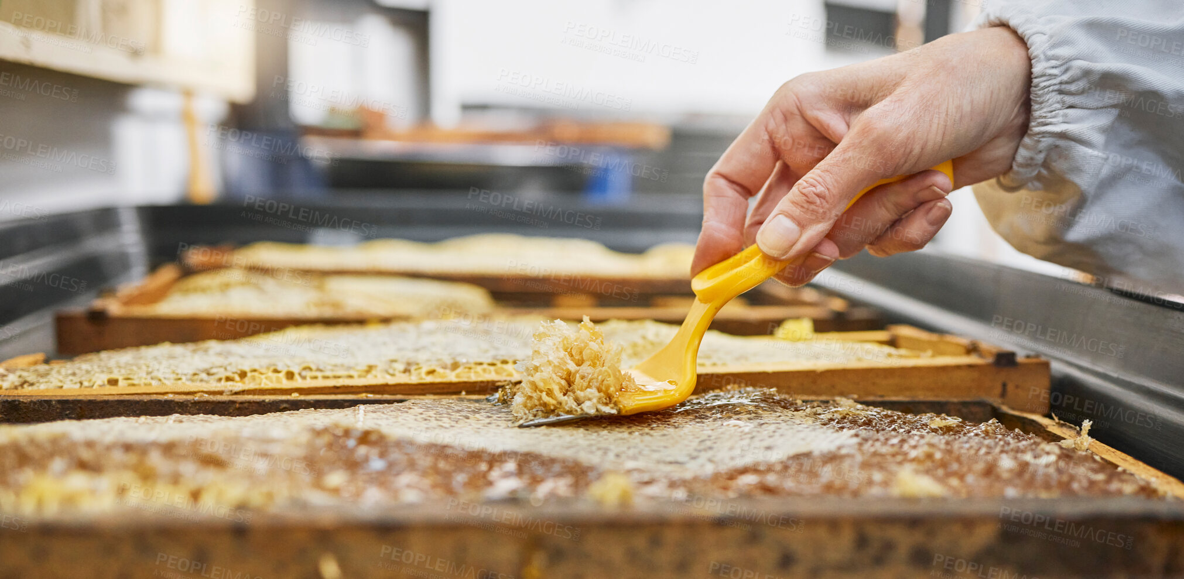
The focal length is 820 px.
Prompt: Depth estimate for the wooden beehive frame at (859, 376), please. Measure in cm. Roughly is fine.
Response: 33 cm

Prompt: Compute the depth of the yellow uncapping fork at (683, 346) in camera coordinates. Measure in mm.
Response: 314 mm

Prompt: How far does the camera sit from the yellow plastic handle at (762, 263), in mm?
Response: 310 mm

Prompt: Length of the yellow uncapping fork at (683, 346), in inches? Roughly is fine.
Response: 7 in

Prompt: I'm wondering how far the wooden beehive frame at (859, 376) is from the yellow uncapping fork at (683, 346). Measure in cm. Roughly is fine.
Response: 8 cm

